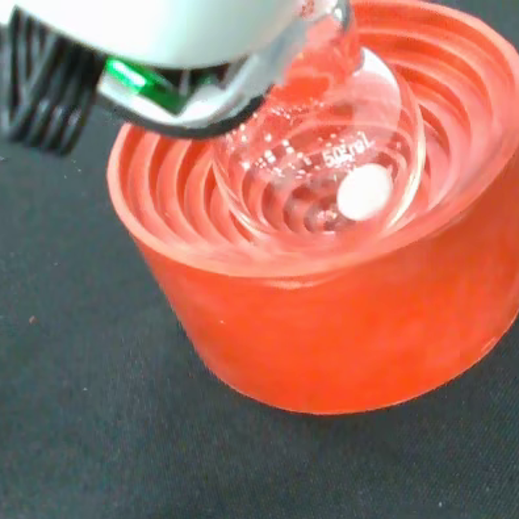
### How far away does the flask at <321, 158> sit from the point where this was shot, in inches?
Somewhere near 6.5 inches.

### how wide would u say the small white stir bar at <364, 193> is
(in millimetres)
The small white stir bar at <364, 193>: about 13 millimetres.

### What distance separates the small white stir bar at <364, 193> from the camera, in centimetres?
16.6 centimetres.

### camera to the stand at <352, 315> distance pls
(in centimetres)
Maybe 15.9 centimetres.

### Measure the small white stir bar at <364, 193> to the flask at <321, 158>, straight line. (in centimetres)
Just about 1.2 centimetres.

